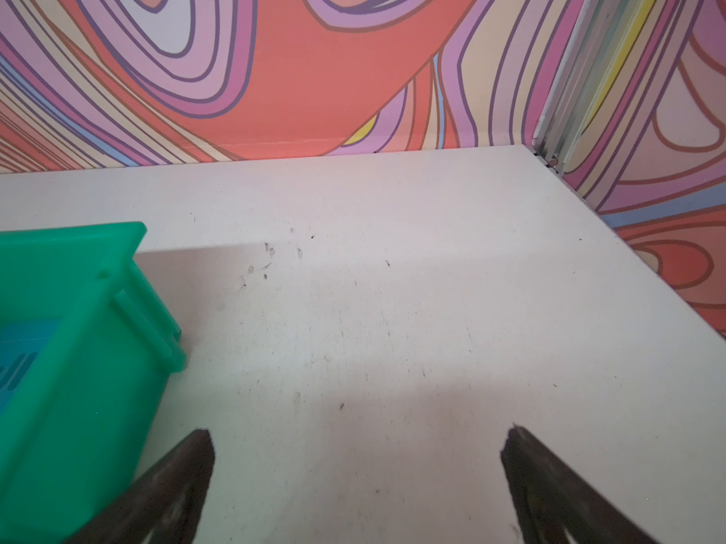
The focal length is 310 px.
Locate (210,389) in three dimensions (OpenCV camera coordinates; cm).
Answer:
(-8.9, 6.4, 17.8)

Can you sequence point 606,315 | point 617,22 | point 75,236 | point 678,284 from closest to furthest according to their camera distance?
point 75,236 < point 606,315 < point 678,284 < point 617,22

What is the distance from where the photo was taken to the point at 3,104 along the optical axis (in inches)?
13.25

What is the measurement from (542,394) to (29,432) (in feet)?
0.726

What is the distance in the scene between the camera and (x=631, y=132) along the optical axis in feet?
1.042

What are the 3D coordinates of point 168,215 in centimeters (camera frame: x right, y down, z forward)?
(-18.9, -5.1, 29.4)

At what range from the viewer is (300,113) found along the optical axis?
37.1 cm

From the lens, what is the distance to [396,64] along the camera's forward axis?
0.347m

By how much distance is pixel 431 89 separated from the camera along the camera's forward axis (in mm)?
367

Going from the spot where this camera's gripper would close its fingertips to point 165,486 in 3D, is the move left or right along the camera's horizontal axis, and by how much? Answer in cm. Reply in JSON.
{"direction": "left", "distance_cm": 4.3}

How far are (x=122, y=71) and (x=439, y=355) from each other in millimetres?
426

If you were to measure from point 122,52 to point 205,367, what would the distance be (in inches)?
13.49

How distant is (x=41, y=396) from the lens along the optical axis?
0.095 m

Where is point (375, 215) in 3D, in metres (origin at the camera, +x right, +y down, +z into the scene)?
(0.011, -0.051, 0.292)

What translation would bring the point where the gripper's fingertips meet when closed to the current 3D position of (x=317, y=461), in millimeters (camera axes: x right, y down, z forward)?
(-20, 39, 59)

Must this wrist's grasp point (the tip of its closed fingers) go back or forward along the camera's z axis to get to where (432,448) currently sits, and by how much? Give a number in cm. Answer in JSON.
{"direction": "forward", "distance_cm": 6.3}

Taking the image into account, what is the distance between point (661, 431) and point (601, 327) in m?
0.062

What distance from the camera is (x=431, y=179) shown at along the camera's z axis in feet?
1.091

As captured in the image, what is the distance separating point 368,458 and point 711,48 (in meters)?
0.389

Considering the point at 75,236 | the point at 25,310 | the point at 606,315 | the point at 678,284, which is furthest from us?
the point at 678,284

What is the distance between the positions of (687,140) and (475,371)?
0.283 metres

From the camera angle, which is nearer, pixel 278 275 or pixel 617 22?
pixel 278 275

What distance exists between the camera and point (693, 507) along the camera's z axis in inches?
5.54

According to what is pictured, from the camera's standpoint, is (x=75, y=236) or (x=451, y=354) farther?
(x=451, y=354)

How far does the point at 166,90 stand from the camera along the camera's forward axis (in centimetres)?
34.5

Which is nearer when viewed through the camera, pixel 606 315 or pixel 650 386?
pixel 650 386

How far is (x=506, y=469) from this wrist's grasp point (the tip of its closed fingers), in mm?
48
